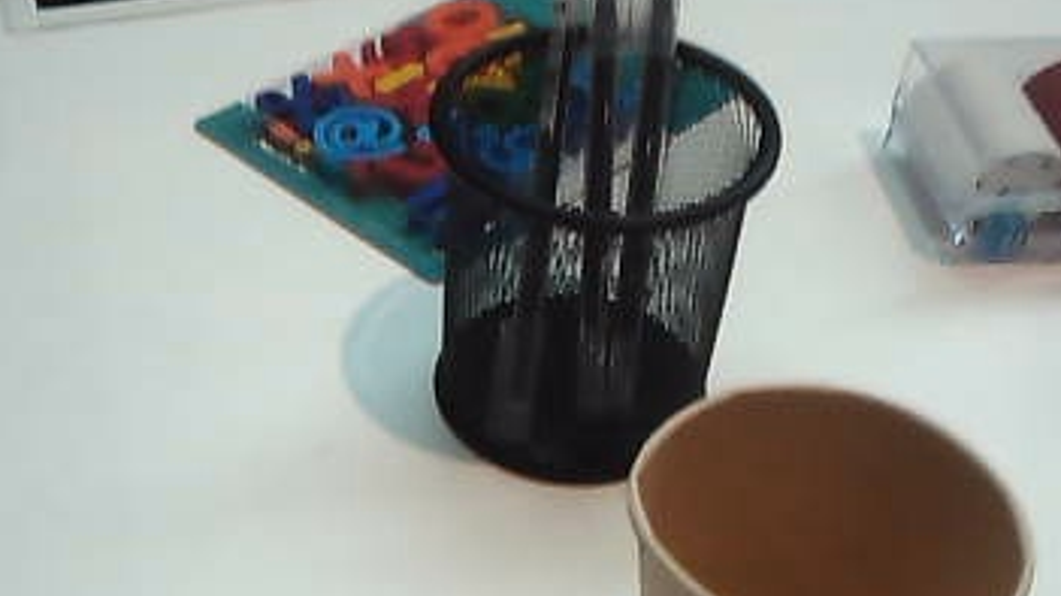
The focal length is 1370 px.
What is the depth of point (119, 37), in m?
0.554
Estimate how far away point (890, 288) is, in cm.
46.1
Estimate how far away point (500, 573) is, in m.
0.371
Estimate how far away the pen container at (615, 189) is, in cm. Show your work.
Actual span ≈ 11.2 cm
Opposite edges: (569, 478), (612, 72)
Span in the image = √((612 - 569)² + (478 - 72)²) = 408 px
Depth = focal length · actual span / span in the image = 1370 · 11.2 / 408 = 37.6 cm
